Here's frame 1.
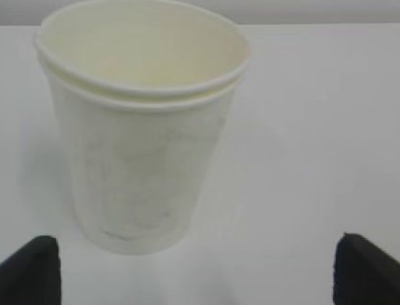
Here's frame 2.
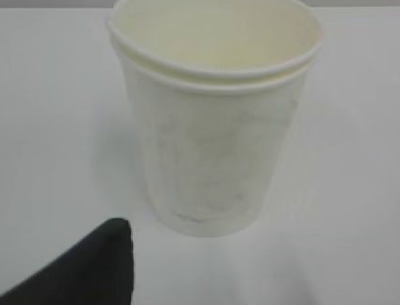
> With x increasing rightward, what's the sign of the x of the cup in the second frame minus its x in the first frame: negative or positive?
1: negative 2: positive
2: positive
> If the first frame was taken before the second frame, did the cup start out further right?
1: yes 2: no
2: no
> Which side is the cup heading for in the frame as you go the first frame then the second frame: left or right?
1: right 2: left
1: right
